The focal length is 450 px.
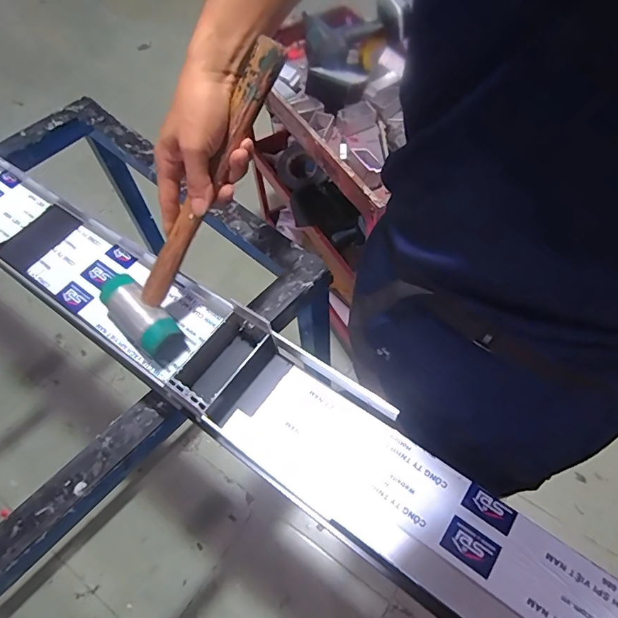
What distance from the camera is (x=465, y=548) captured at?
15.15 inches

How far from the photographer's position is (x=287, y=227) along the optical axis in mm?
1582

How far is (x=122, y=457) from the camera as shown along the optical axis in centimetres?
49.8

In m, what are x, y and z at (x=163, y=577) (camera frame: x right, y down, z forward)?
(-0.372, 0.689, 1.148)

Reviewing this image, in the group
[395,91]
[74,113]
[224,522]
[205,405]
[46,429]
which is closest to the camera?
[205,405]

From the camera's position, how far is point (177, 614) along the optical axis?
1.102m

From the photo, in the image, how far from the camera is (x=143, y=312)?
467 millimetres

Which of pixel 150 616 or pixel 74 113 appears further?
pixel 150 616

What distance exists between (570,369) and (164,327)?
0.367m

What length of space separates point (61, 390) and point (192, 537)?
24.83 inches

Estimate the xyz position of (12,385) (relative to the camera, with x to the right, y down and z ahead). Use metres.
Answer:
(-0.931, 0.242, 1.411)

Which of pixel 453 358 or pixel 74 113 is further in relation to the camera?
pixel 74 113

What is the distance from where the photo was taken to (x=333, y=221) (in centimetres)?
118.7

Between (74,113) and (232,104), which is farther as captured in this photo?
(74,113)

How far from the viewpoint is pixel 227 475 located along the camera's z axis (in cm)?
126.1

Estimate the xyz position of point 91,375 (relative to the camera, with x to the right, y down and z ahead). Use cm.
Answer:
(-70.4, 21.4, 145.1)

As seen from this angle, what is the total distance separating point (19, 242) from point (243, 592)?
0.978 metres

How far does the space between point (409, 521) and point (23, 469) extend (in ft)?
4.421

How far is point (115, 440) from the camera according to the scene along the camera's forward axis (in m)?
0.505

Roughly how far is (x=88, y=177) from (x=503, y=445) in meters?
1.913

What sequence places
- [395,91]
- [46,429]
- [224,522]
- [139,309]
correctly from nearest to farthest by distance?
[139,309], [395,91], [224,522], [46,429]

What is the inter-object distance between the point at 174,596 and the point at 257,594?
0.688 feet

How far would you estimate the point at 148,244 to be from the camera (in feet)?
3.536
